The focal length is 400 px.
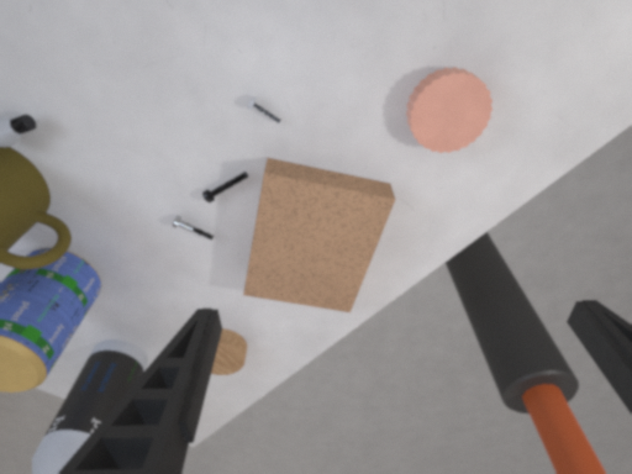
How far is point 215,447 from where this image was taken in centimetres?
227.5

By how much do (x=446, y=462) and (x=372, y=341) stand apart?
4.013 feet

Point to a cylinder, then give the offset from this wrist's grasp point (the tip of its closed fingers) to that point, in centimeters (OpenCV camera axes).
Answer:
[230,353], offset (-11.5, 10.7, 32.9)

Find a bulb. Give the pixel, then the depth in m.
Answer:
(15, 128), 0.294 m

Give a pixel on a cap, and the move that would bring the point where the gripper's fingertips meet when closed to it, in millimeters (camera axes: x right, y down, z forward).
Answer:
(448, 110), offset (74, -112, 179)

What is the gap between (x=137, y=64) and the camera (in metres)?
0.28

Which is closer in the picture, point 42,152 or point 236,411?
point 42,152

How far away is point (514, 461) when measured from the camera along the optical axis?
2.37 metres

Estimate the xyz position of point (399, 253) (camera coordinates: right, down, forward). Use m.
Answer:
(0.081, 0.016, 0.384)

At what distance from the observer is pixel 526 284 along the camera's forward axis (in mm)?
1542

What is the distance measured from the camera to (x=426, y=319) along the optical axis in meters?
1.66

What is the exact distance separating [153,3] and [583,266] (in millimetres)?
1673

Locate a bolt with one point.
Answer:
(262,110)

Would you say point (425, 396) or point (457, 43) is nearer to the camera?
point (457, 43)

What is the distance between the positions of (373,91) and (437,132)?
2.23 inches

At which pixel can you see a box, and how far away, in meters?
(315, 235), 0.336 meters

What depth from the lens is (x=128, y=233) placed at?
370 millimetres

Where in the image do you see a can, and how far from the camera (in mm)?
(42, 317), 323 mm

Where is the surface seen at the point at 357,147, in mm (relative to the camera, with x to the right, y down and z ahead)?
(33, -72, 321)

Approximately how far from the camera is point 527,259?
1.47 m

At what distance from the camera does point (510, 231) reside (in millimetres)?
1395

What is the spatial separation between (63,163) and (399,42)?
282 mm
